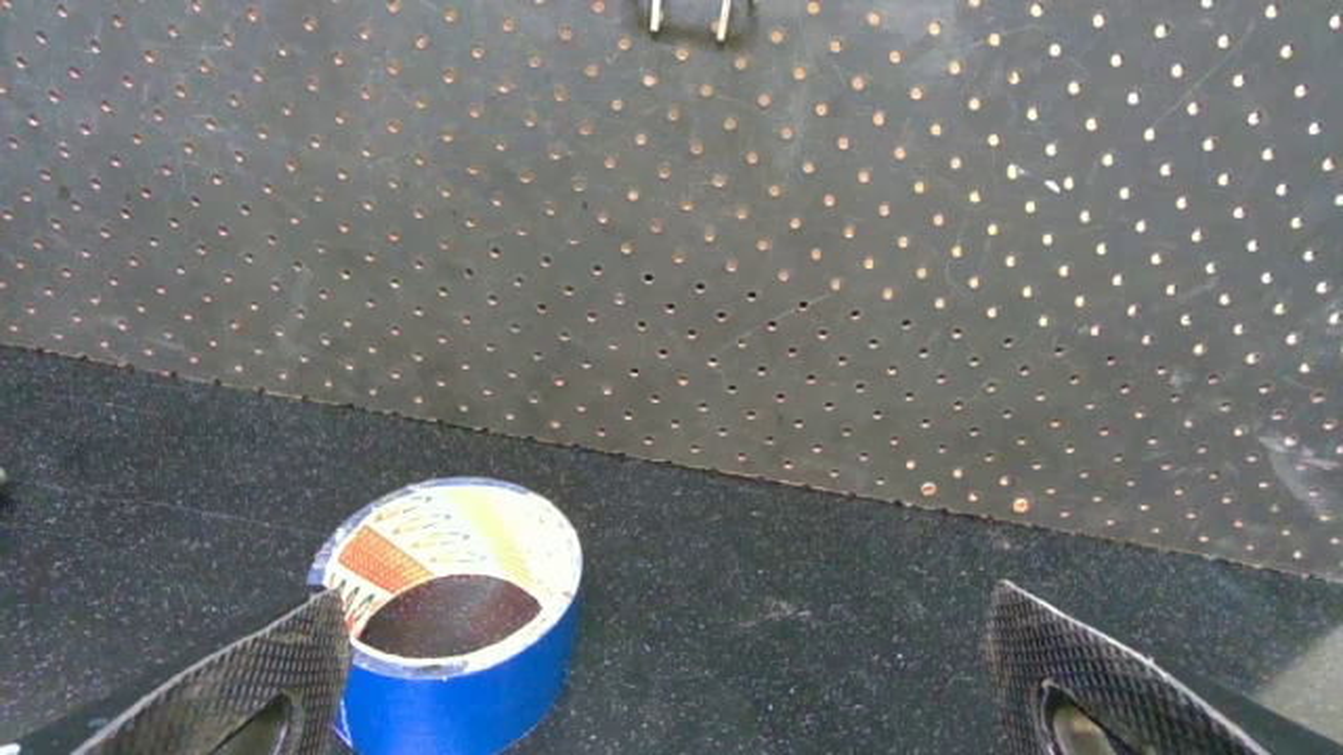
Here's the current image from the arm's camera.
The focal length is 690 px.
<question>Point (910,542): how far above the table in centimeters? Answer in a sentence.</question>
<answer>Its height is 0.0cm.</answer>
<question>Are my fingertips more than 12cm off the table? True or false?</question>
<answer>true</answer>
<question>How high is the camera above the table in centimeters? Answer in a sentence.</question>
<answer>The camera is at 23.2cm.</answer>
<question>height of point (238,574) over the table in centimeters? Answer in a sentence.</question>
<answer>It's 0.0cm up.</answer>
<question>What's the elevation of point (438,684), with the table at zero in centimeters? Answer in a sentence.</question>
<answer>Its height is 5.0cm.</answer>
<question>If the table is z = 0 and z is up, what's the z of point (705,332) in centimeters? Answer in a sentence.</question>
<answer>Its height is 8.1cm.</answer>
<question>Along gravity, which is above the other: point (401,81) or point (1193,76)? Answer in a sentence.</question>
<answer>Point (1193,76) is higher.</answer>
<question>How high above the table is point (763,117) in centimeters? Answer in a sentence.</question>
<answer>It's 18.5cm up.</answer>
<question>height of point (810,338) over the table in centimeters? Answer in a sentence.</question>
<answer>Its height is 8.8cm.</answer>
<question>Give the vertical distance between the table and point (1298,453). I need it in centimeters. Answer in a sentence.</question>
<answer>It's 7.3cm up.</answer>
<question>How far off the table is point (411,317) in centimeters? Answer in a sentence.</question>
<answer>It's 6.1cm up.</answer>
